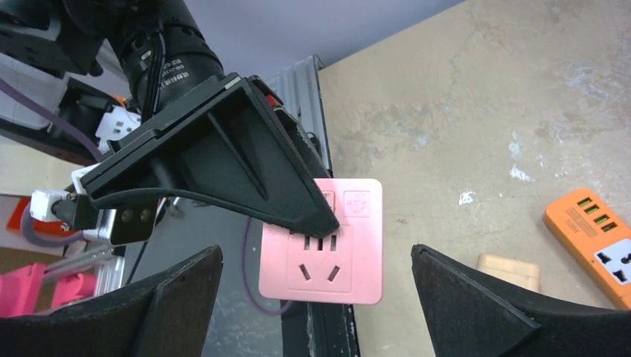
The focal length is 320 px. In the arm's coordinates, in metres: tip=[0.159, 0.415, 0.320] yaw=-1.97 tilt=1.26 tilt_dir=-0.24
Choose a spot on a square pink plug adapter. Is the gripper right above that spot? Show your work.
Square pink plug adapter: at (327, 269)
Where the gripper would land: (320, 241)
Offset right in the picture ≈ 0.001 m
Offset up in the picture ≈ -0.012 m
Picture right, in the arm's axes = (cos(yaw), sin(yaw)) = (cos(-1.97), sin(-1.97)) = (-0.389, -0.921)
Picture up, in the arm's axes = (-sin(yaw), cos(yaw)) = (0.921, -0.389)
Move = offset right × picture right + offset up × picture up = 0.001 × (-0.389, -0.921) + (-0.012) × (0.921, -0.389) = (-0.011, 0.004) m
New position = tip + move = (0.159, 0.415) + (-0.011, 0.004) = (0.148, 0.419) m
Length of the move = √((-0.011)² + 0.004²) = 0.012 m
Lined up (within 0.02 m)? 0.012 < 0.02, so yes
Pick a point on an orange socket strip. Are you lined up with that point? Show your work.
Orange socket strip: at (581, 221)
Where the gripper would land: (320, 241)
Offset right in the picture ≈ 0.168 m
Offset up in the picture ≈ 0.062 m
Picture right, in the arm's axes = (cos(yaw), sin(yaw)) = (cos(-1.97), sin(-1.97)) = (-0.389, -0.921)
Picture up, in the arm's axes = (-sin(yaw), cos(yaw)) = (0.921, -0.389)
Move = offset right × picture right + offset up × picture up = 0.168 × (-0.389, -0.921) + 0.062 × (0.921, -0.389) = (-0.008, -0.179) m
New position = tip + move = (0.159, 0.415) + (-0.008, -0.179) = (0.151, 0.236) m
Length of the move = √((-0.008)² + (-0.179)²) = 0.179 m
Lined up (within 0.02 m)? 0.179 ≥ 0.02, so no
